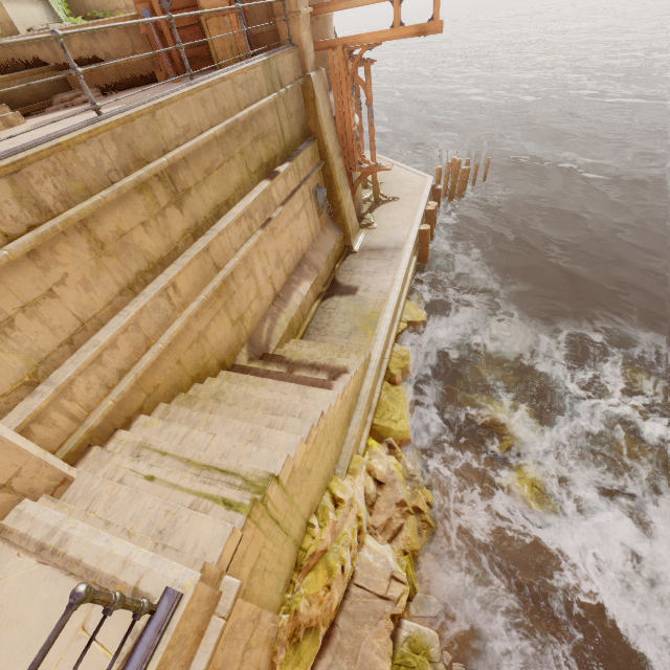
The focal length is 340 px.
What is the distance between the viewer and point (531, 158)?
21578 millimetres

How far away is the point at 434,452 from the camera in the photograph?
867 centimetres

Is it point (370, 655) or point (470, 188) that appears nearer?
point (370, 655)

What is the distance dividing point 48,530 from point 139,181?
447 centimetres

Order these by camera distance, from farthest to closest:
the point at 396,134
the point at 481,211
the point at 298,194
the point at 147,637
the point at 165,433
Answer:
1. the point at 396,134
2. the point at 481,211
3. the point at 298,194
4. the point at 165,433
5. the point at 147,637

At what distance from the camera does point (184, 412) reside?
5.45m

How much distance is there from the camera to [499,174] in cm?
2066

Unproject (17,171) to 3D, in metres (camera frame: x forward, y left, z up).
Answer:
(3.67, 3.48, 1.80)

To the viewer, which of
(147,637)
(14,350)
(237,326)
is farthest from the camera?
(237,326)

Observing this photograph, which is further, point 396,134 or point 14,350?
point 396,134

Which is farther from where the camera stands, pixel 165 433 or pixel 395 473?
pixel 395 473

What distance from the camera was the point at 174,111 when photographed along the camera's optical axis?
216 inches

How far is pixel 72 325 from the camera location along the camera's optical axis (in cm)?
441

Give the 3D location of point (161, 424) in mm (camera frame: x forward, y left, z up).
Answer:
(5082, 2628, -1358)

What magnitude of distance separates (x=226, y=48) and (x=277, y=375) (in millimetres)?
7687

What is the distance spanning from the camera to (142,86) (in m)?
8.22

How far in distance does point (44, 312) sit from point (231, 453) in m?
2.89

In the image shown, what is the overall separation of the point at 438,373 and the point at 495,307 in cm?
395

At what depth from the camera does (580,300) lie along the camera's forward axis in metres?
12.2

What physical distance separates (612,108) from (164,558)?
37754 millimetres

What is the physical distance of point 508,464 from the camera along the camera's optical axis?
8.05 metres

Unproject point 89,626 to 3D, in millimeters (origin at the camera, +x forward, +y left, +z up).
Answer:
(2684, 1967, -2336)

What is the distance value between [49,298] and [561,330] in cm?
1341
